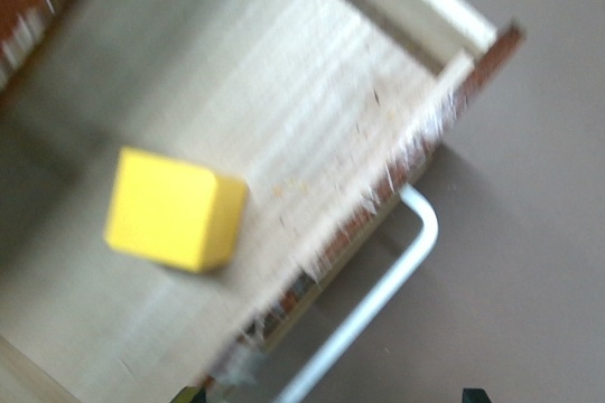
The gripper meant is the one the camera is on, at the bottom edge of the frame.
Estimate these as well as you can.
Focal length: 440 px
| claw tip to the drawer at (336, 132) distance (centimeters) | 15.6 |
